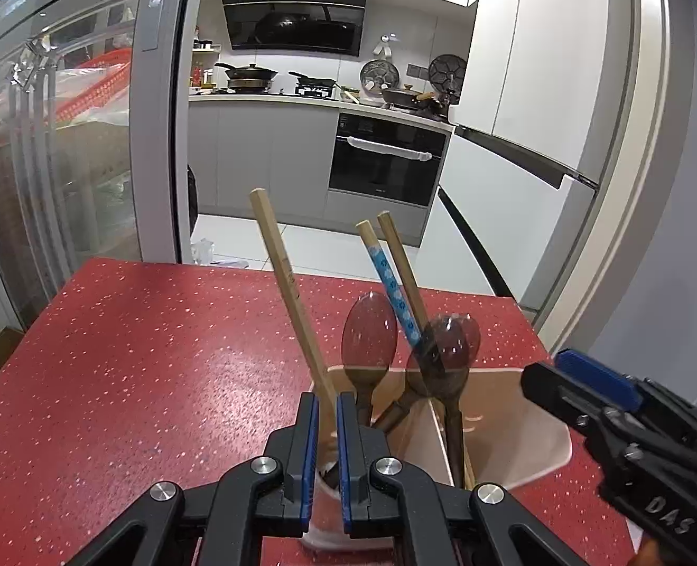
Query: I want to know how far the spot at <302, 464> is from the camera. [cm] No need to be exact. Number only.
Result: 7
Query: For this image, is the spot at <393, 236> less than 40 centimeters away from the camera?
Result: Yes.
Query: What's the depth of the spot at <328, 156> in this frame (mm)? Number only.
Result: 1726
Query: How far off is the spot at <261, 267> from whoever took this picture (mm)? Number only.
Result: 1522
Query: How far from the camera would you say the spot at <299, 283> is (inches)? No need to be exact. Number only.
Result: 18
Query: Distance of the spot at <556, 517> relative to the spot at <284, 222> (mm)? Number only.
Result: 1947
